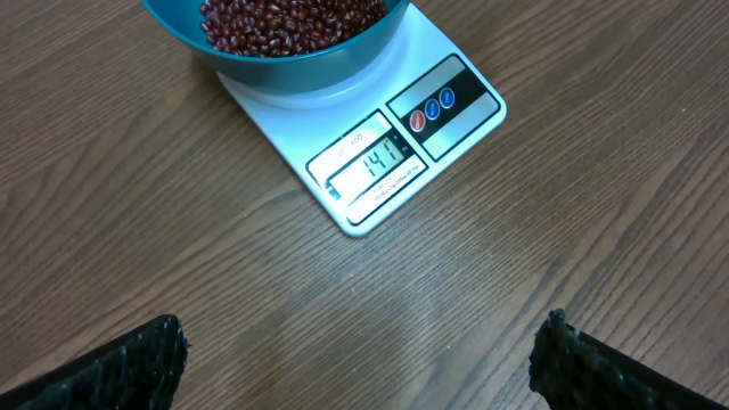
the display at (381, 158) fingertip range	7.0 in
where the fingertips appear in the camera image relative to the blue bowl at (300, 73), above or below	below
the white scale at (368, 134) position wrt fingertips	0.1 in to the right, 0.1 in up, 7.3 in forward
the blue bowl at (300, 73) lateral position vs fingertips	1.4 in to the left
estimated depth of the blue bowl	7.8 in
